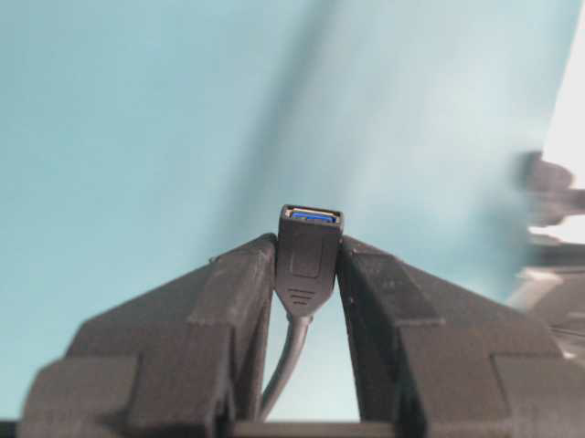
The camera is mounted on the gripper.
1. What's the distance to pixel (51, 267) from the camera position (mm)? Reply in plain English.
The distance between the lens and pixel (51, 267) is 300 mm.
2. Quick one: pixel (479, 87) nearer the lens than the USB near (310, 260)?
Nope
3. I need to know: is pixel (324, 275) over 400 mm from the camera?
Nope
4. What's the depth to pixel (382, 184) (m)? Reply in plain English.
The camera is separated from pixel (382, 184) by 0.408 m.
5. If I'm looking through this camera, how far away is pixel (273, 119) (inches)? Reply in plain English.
Seen from the camera, pixel (273, 119) lies at a depth of 14.4 in.
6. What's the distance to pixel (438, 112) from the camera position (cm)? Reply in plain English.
From where the picture was taken, pixel (438, 112) is about 43.6 cm away.
